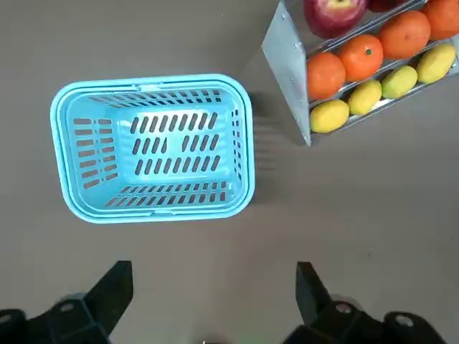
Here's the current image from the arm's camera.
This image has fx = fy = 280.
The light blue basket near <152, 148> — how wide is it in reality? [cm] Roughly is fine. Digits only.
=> 32
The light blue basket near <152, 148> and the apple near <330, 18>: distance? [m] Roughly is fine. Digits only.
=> 0.43
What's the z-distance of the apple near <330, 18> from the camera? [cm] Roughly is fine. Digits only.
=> 35
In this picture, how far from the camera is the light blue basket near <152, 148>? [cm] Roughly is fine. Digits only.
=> 63
